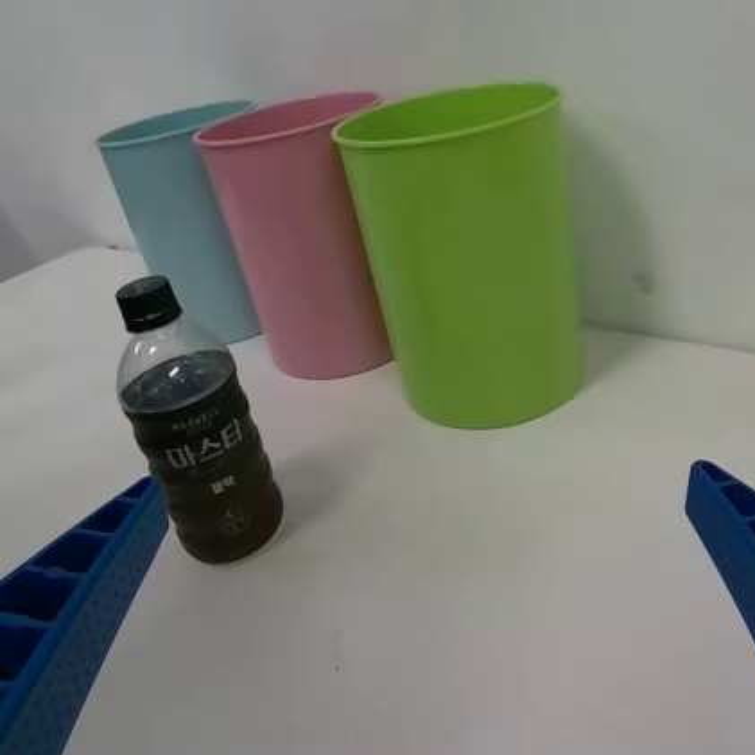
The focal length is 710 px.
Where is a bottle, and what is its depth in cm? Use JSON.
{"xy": [198, 447], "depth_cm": 40.4}
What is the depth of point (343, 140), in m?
0.468
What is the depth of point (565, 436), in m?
0.495
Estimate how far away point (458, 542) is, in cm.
42.4
